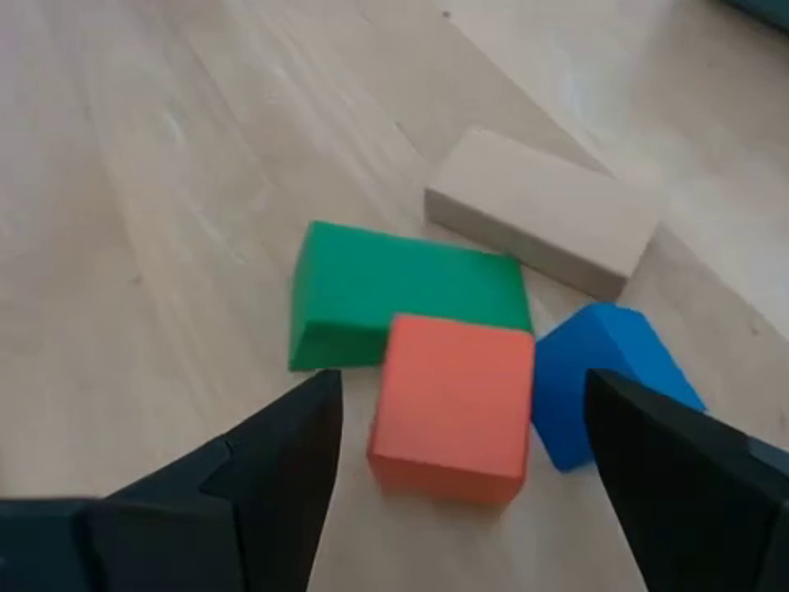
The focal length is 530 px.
If the blue block at (569, 370) stays put and the red-orange cube at (449, 403) is nudged so they touch, which way is the red-orange cube at (449, 403) nudged, left or right, as the camera sees it? right
Suppose someone rolled the red-orange cube at (449, 403) directly at the blue block at (569, 370). Would it head toward the left or right of the photo? right
